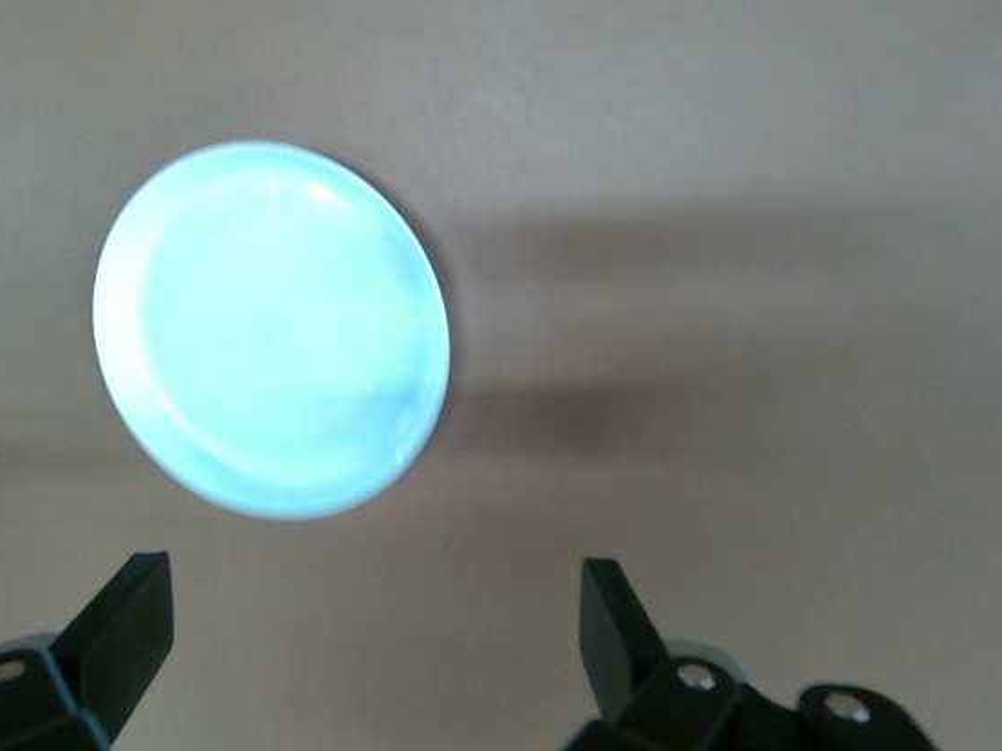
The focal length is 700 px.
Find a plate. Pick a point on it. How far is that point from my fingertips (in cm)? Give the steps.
Where the fingertips would meet: at (382, 574), depth ≈ 16.4 cm
Plate: at (269, 318), depth ≈ 35.3 cm
Ahead = object depth - fingertip depth = 35.3 - 16.4 = 18.9 cm
Right of the fingertips ≈ -6.9 cm
Down from the fingertips ≈ -6.1 cm
Total distance = √(ahead² + right² + down²) = √(18.9² + (-6.9)² + (-6.1)²) = 21.0 cm
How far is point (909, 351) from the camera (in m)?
0.297
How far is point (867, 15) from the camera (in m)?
0.275
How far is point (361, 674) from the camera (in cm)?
39.1
